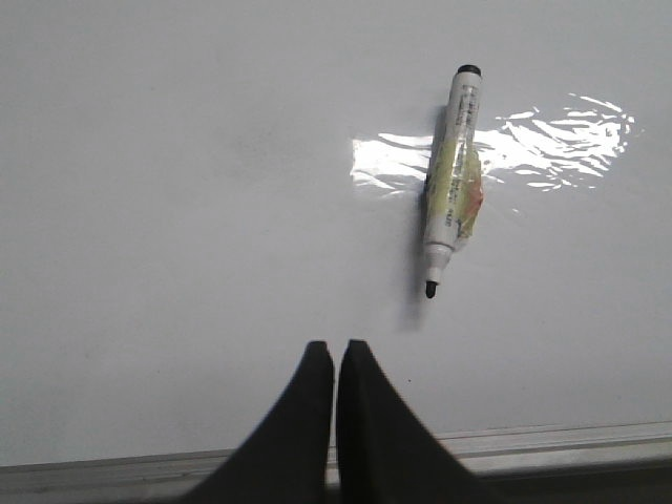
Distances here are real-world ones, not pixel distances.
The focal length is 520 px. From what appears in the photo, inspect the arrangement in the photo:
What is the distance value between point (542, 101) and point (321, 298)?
17.3cm

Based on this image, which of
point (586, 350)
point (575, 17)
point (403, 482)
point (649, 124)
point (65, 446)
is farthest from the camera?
point (575, 17)

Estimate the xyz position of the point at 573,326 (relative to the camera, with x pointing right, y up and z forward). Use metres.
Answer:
(0.118, -0.047, 0.259)

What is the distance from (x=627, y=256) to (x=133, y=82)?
0.943ft

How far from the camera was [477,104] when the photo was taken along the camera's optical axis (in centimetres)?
27.5

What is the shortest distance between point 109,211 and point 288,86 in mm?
121

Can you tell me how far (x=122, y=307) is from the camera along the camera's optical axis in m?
0.255

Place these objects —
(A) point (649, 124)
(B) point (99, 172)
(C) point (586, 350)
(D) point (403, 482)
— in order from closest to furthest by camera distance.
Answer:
1. (D) point (403, 482)
2. (C) point (586, 350)
3. (B) point (99, 172)
4. (A) point (649, 124)

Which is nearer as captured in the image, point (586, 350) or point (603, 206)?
point (586, 350)

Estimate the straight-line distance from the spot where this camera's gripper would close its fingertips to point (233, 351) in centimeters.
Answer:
14.4

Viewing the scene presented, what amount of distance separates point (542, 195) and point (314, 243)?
127mm

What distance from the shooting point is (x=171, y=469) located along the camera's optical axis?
0.227 meters

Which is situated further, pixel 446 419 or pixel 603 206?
pixel 603 206

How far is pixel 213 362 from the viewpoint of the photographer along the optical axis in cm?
24.7

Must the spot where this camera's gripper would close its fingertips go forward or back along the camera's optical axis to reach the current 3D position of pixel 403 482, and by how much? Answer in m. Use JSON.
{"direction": "back", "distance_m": 0.051}

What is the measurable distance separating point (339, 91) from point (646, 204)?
18.0 centimetres

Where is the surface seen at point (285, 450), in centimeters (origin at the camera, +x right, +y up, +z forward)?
(-0.7, -3.0, 7.2)

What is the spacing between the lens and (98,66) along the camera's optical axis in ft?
0.994

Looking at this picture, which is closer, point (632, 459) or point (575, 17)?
point (632, 459)

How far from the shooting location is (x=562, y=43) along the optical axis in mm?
318

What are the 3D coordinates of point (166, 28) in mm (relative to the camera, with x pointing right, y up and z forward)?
(-102, 121, 313)

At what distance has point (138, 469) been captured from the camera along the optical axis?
226mm

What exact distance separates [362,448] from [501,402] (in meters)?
0.193

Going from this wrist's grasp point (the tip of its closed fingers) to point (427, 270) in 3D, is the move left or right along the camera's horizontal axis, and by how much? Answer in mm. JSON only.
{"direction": "right", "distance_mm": 44}

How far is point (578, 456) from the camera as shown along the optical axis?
9.26 inches

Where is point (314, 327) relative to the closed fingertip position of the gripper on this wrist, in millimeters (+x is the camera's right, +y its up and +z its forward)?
(-11, -14, 139)

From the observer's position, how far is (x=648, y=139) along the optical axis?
29.7 cm
